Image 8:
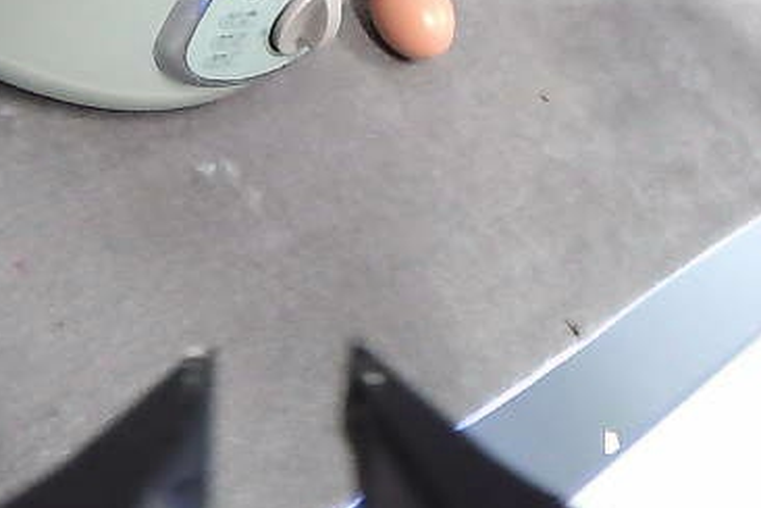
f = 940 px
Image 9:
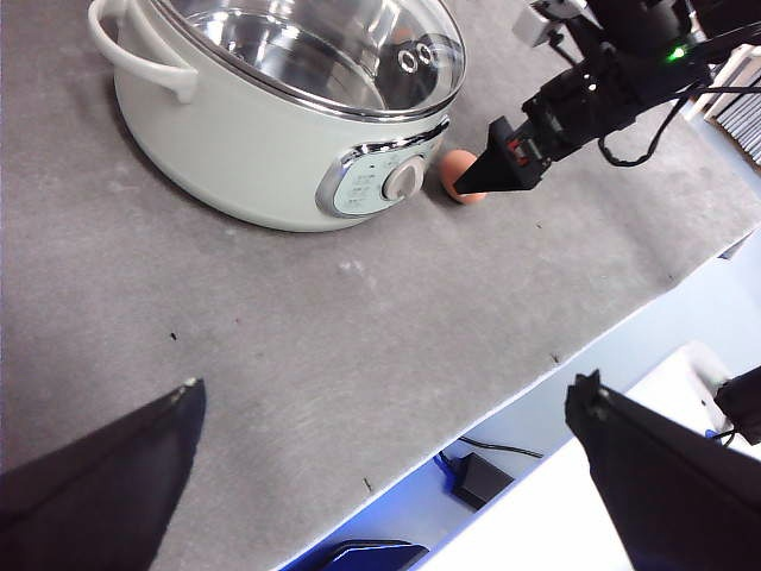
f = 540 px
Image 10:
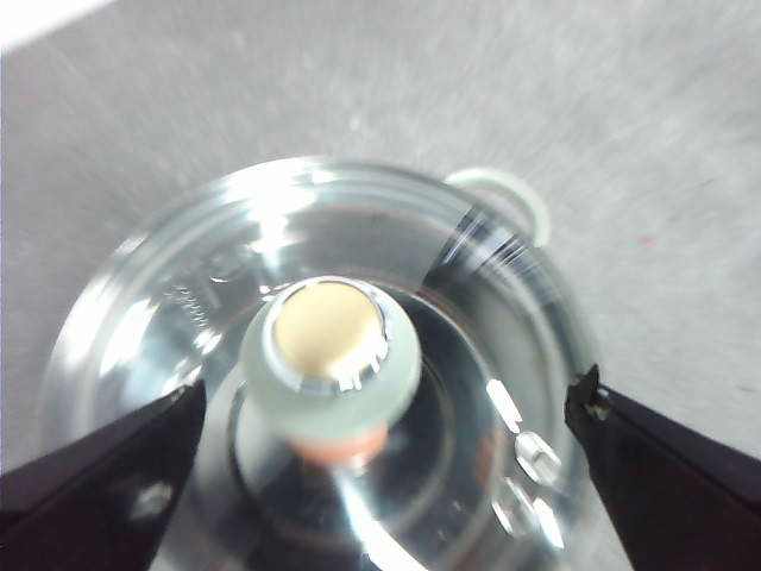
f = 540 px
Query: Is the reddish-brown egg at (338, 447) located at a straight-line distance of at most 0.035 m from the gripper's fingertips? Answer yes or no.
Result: No
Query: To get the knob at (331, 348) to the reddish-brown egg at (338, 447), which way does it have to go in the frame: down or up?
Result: Down
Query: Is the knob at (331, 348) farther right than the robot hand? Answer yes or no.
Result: No
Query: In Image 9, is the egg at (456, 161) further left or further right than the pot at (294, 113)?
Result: Right
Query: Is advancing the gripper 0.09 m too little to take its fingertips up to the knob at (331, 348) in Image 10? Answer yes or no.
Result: No
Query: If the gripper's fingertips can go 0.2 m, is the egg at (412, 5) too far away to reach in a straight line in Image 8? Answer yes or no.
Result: Yes
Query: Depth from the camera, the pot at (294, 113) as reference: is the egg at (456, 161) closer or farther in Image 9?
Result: Farther
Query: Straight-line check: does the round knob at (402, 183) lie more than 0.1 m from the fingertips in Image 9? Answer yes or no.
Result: Yes
